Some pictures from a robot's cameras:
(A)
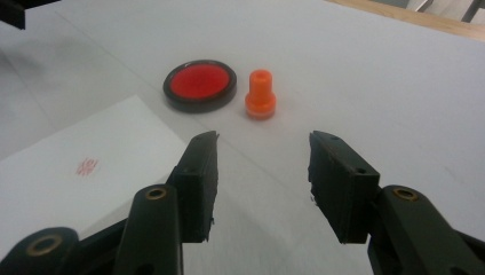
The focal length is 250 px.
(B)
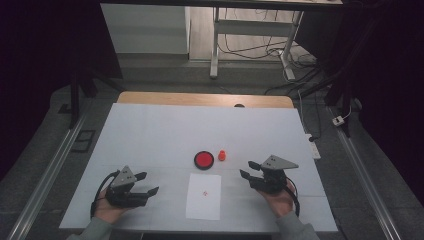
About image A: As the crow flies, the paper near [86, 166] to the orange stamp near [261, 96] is 14.6 centimetres.
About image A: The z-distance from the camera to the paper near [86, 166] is 18.8 centimetres.
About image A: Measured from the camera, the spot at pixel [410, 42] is 28.7 centimetres away.
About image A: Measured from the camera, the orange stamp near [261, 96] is 20.0 centimetres away.
